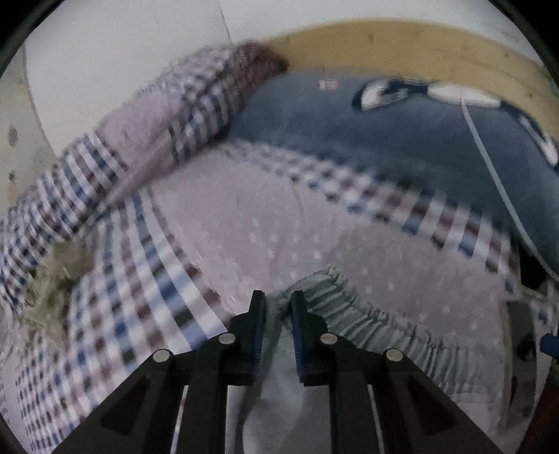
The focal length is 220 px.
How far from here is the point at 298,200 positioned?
378mm

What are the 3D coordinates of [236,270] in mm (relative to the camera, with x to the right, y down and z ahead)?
(-53, 36, 287)

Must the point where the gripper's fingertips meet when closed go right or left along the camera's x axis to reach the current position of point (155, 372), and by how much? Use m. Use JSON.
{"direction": "left", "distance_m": 0.039}

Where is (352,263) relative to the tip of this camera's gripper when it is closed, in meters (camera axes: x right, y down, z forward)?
(0.100, -0.009, 0.137)

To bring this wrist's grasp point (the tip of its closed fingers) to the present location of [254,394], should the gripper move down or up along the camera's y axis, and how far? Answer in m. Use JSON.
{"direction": "down", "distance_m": 0.097}

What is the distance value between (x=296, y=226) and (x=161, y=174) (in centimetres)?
47.2

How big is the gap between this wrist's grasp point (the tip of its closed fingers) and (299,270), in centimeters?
14.7

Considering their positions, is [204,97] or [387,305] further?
[204,97]

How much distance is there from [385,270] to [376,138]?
0.852ft

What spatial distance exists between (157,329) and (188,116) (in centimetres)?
58.3

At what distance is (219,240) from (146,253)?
146 millimetres

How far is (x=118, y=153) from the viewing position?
0.441m

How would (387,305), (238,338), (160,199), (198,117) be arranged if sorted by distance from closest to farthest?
(238,338) → (387,305) → (160,199) → (198,117)

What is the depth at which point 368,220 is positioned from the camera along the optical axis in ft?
1.044

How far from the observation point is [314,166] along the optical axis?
451 millimetres

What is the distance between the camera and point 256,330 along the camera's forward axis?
8.4 cm

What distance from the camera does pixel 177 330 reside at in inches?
9.23

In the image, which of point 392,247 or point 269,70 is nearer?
point 392,247

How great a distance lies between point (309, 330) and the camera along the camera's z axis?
84mm

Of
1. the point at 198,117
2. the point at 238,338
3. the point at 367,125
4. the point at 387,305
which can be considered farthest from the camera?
the point at 198,117

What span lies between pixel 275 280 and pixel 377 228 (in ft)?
0.557

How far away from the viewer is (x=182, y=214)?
400 millimetres

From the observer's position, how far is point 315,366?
0.066m

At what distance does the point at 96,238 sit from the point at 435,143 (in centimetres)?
75.1

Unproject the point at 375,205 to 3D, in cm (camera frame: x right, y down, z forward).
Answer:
(17.0, -6.3, 33.7)

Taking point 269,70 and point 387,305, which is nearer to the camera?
point 387,305

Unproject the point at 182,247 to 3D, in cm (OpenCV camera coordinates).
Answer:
(-15.3, 0.6, 33.2)
